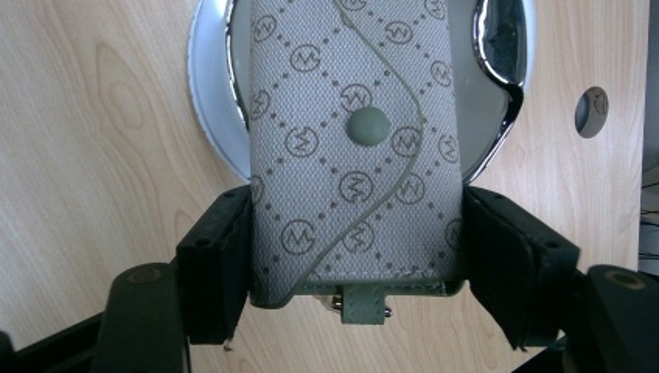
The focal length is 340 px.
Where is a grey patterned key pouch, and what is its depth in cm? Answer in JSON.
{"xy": [358, 177], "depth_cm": 8.5}
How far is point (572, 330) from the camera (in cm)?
6.5
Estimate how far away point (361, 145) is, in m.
0.086
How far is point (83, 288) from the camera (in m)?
0.192
